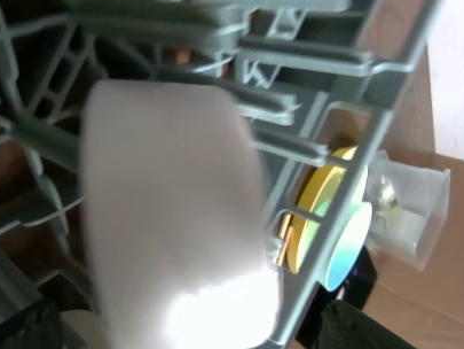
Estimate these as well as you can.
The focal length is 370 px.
how far forward along the gripper's axis is the yellow plate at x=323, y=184 relative to the finger tips
[m] Return JSON.
Answer:
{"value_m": 0.308}
For the yellow plate, what's the left/right correction for the gripper, in m? Return JSON. Count right as positive.
Answer:
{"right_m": 0.153}
